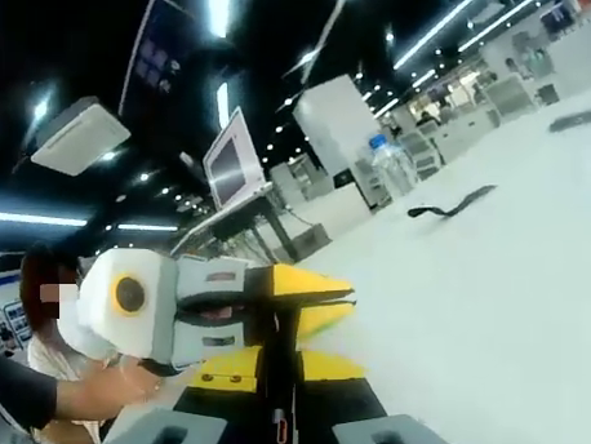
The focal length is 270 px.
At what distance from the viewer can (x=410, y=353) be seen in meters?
0.209

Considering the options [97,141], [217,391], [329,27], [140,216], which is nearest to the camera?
[217,391]

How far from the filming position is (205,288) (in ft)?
0.470

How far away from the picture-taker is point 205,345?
0.466 feet

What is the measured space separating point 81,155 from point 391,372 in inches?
123.08

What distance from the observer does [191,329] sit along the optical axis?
0.140 m

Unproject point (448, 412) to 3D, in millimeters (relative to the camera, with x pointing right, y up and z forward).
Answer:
(102, -126, 127)

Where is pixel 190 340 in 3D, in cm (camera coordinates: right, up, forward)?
(-6.1, -6.9, 14.0)

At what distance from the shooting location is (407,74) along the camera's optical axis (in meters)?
4.424

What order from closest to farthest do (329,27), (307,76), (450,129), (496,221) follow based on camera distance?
(496,221)
(450,129)
(329,27)
(307,76)

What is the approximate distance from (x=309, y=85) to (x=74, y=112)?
12.981ft

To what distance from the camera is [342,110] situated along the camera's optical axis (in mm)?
4515

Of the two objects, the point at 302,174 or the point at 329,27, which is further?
the point at 302,174

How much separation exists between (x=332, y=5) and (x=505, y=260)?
3750mm

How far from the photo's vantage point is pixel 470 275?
0.839 feet

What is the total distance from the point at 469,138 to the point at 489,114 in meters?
0.379

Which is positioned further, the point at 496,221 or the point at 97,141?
the point at 97,141

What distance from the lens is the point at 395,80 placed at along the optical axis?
14.891 feet

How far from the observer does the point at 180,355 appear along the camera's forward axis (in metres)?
0.138

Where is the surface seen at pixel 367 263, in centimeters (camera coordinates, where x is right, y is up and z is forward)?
(13.1, -7.7, 48.4)

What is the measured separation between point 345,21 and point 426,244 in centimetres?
410.4

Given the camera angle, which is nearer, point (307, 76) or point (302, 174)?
point (307, 76)

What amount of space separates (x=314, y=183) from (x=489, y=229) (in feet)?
16.136
